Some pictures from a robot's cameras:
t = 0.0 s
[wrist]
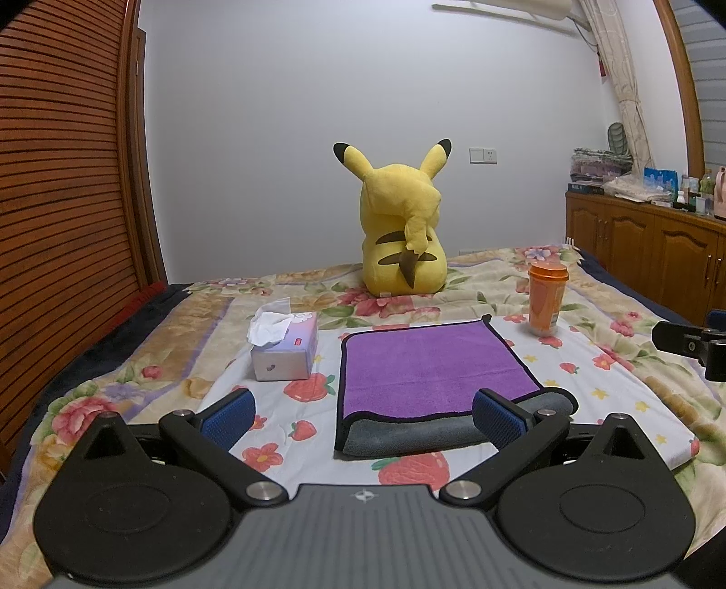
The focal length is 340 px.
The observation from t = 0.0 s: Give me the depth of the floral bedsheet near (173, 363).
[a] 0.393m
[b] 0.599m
b
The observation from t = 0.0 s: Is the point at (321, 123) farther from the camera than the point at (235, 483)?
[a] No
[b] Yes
b
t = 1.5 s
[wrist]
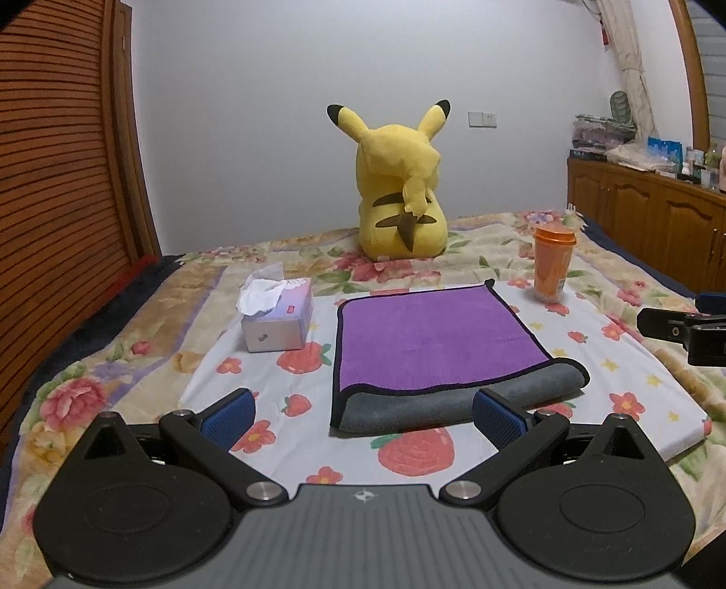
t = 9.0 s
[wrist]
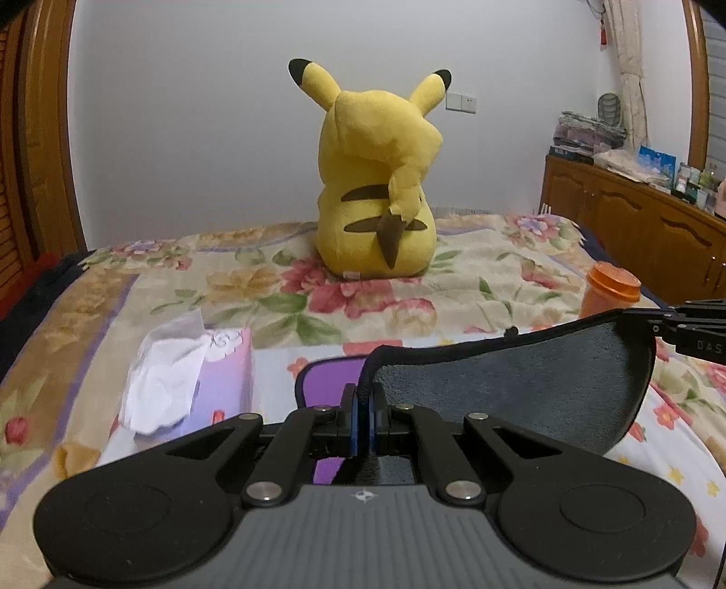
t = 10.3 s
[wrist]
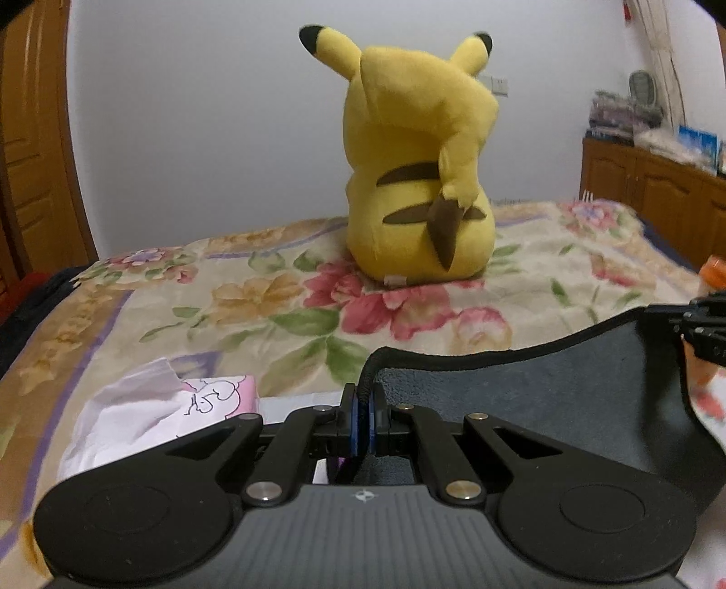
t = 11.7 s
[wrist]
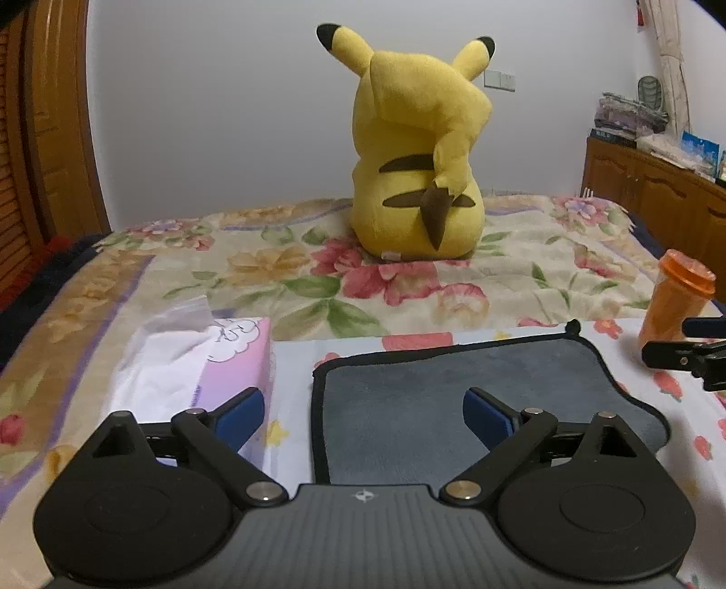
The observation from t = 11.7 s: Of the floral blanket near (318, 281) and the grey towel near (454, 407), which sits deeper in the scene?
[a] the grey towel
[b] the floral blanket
b
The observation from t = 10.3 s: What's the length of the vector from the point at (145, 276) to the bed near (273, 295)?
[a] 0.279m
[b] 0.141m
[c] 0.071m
a
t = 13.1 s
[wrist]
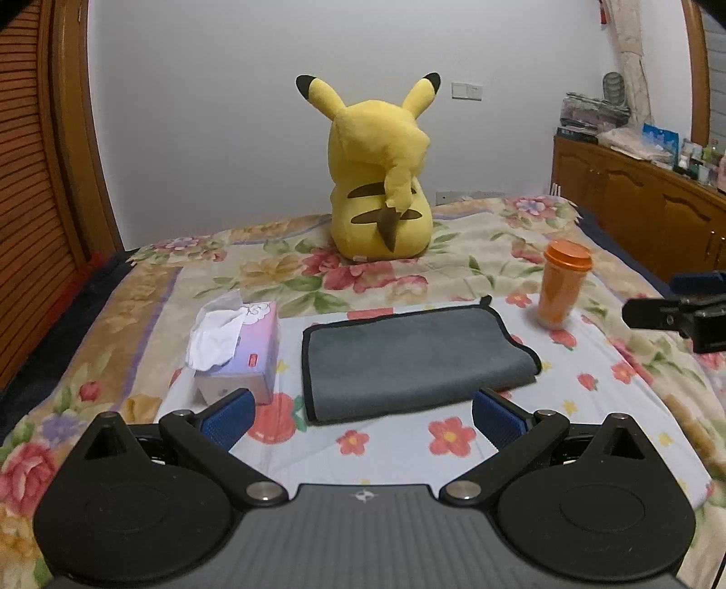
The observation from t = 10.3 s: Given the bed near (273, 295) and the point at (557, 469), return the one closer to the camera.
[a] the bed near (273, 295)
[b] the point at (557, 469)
b
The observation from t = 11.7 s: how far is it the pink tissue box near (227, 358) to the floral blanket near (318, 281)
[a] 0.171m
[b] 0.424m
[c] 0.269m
c
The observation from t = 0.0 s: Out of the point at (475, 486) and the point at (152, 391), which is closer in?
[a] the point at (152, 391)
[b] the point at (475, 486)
b
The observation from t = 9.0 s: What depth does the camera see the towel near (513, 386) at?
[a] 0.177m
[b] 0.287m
a
